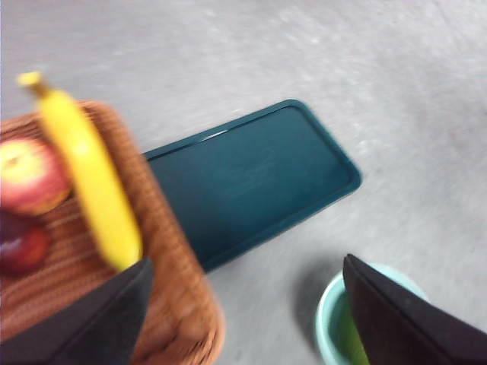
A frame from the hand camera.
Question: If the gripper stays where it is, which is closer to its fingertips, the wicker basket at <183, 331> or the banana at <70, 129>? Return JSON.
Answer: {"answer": "wicker basket"}

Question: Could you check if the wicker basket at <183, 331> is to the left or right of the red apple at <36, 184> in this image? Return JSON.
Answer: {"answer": "right"}

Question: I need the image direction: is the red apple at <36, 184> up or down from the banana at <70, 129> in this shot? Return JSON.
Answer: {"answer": "down"}

